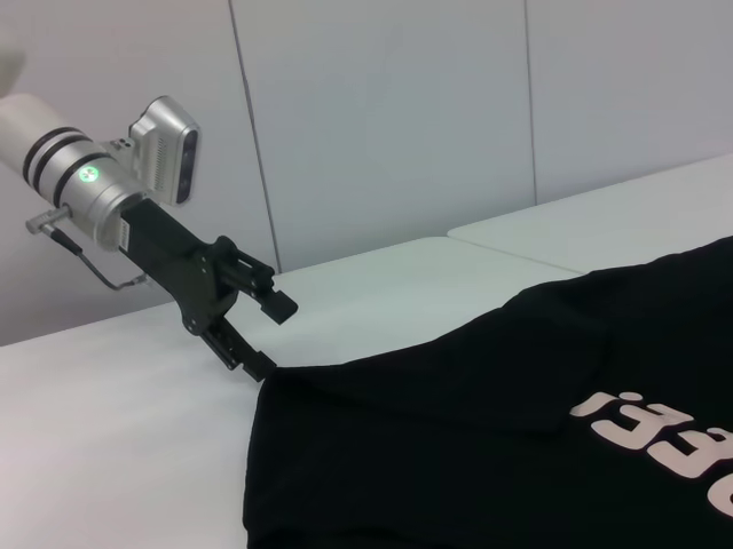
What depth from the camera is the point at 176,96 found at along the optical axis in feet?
2.589

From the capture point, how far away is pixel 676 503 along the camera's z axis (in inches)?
12.91

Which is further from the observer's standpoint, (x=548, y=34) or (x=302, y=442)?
(x=548, y=34)

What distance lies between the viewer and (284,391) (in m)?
0.492

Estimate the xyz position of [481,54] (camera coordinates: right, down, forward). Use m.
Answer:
(0.143, -0.293, 0.921)

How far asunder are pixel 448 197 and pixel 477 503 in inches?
25.52

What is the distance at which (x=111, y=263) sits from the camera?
80.4 centimetres

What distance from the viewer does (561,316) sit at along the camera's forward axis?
1.781ft

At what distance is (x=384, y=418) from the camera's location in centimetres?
44.0

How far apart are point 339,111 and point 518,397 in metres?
0.527

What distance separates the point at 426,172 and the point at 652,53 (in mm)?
391

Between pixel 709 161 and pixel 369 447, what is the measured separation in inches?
35.92

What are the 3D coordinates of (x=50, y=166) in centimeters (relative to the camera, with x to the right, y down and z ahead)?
(-22.3, -7.6, 48.4)

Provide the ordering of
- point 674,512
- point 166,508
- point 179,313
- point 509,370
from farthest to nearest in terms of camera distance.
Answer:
1. point 179,313
2. point 509,370
3. point 166,508
4. point 674,512

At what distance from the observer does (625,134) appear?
3.416 ft

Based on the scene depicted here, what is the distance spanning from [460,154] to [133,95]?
1.389 ft

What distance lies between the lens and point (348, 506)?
0.359 meters

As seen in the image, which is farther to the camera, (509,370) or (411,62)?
(411,62)

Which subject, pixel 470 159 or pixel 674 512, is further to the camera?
pixel 470 159

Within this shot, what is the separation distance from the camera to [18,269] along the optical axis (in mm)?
763

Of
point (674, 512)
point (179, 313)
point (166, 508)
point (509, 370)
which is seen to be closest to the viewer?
point (674, 512)

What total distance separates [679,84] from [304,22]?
58.7 cm

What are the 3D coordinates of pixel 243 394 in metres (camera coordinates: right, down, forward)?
(-0.098, 0.089, 0.525)
